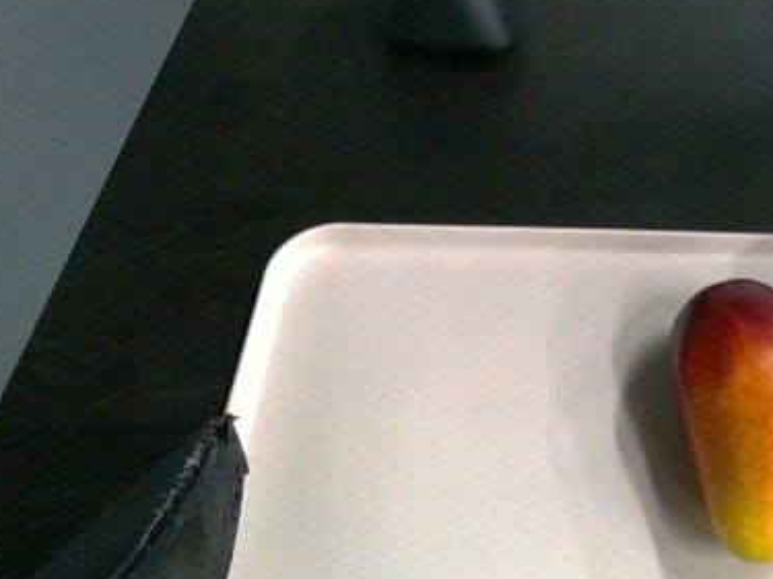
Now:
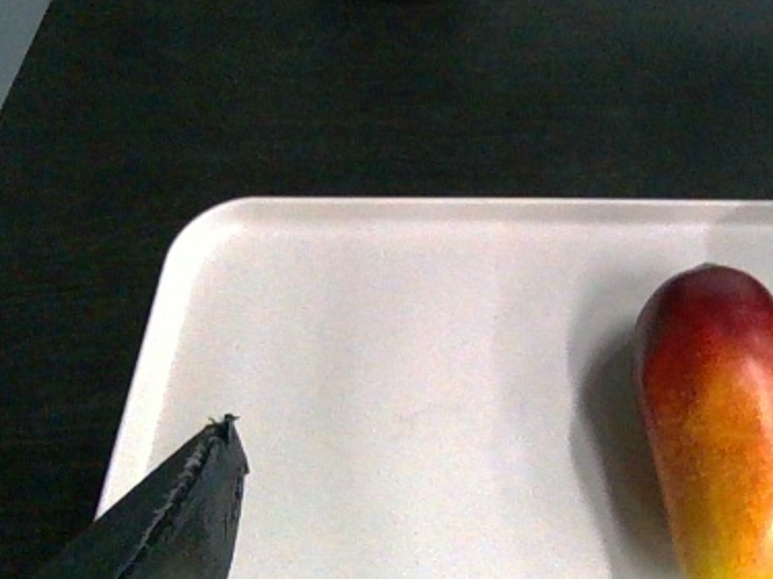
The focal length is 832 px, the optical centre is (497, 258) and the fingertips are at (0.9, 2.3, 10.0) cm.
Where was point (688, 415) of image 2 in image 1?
[719, 392]
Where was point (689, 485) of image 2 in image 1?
[721, 450]
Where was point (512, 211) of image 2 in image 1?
[563, 238]
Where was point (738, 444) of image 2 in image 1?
[763, 413]
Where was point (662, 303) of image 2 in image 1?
[695, 307]
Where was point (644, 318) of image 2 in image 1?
[679, 320]
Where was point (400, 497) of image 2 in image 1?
[466, 472]
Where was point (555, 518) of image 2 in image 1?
[601, 492]
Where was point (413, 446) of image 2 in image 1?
[477, 430]
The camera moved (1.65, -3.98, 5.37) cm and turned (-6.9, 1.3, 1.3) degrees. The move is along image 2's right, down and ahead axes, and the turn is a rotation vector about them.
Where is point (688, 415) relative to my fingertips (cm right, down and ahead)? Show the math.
In image 1: (719, 392)
Lens distortion: small
Without the rotation = (719, 392) rotated by (6.9, -1.3, -1.3) degrees = (698, 285)
Disparity in y = 285 − 415 = -130 px
Pixels from centre = 285 − 258 = 27 px
Depth = (focal length × move down − pixels from centre × move ahead) / disparity = (832 × (-3.98) − 27 × 5.37) / (-130) = (-3311.36 − 144.99) / (-130) = -3456.35 / (-130) = 26.6 cm
Right of the camera = (x − centre x) × depth / focal length = (688 − 497) × 26.6 / 832 = 6.1 cm
Down from the camera = (y − centre y) × depth / focal length = (415 − 258) × 26.6 / 832 = 5.0 cm
Offset = (right, down, depth) − fingertips = (6.1, 5.0, 26.6) − (0.9, 2.3, 10.0) = (5.2, 2.7, 16.6) cm
Between the fingers? no
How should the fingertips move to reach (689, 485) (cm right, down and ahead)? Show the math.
In image 1: (721, 450)
Lens distortion: small
Without the rotation = (721, 450) rotated by (6.9, -1.3, -1.3) degrees = (700, 341)
Disparity in y = 341 − 485 = -144 px
Pixels from centre = 341 − 258 = 83 px
Depth = (focal length × move down − pixels from centre × move ahead) / disparity = (832 × (-3.98) − 83 × 5.37) / (-144) = (-3311.36 − 445.71) / (-144) = -3757.07 / (-144) = 26.1 cm
Right of the camera = (x − centre x) × depth / focal length = (689 − 497) × 26.1 / 832 = 6.0 cm
Down from the camera = (y − centre y) × depth / focal length = (485 − 258) × 26.1 / 832 = 7.1 cm
Offset = (right, down, depth) − fingertips = (6.0, 7.1, 26.1) − (0.9, 2.3, 10.0) = (5.1, 4.8, 16.1) cm
Between the fingers? no
